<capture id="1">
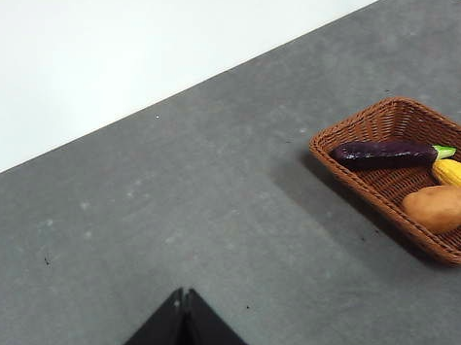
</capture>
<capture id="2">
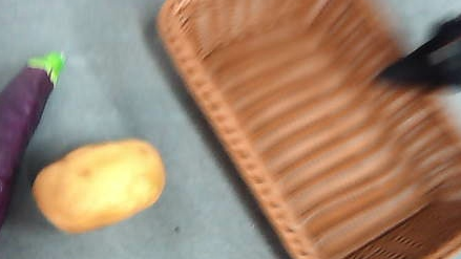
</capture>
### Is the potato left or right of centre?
left

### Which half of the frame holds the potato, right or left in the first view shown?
right

